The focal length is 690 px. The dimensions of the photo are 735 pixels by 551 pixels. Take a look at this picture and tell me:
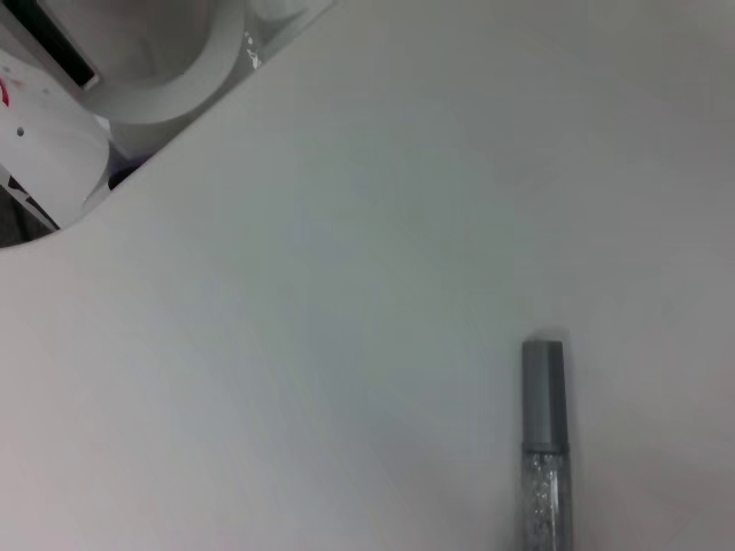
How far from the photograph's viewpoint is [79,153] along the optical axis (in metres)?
0.726

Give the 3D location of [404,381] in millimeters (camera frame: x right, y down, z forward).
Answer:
(9, 32, 214)

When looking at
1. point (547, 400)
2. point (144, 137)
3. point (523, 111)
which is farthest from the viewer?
point (144, 137)

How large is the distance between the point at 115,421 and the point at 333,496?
0.069m

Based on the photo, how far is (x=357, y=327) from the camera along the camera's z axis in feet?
0.710

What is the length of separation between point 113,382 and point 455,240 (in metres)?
0.114

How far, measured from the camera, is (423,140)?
22.7cm

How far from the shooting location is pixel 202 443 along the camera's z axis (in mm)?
210

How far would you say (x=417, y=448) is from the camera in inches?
8.27

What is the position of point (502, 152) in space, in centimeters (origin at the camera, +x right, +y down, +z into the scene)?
(4.1, -4.1, 22.7)

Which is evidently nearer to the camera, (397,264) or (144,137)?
(397,264)

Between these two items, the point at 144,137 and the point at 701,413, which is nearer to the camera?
the point at 701,413

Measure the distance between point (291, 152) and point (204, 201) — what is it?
3.2cm

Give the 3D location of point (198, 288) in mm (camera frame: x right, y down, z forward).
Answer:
(-56, 4, 218)

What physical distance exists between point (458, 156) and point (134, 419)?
0.426 ft

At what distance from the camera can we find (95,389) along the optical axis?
0.212 metres

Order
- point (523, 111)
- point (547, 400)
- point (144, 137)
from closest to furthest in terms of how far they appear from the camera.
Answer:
point (547, 400), point (523, 111), point (144, 137)

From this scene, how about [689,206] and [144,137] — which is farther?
[144,137]

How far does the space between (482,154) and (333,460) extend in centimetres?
10.8

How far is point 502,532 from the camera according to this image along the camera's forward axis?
206mm

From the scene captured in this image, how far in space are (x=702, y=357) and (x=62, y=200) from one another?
68.6 cm

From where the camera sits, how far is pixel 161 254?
8.66 inches

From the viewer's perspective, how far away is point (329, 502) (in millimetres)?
207
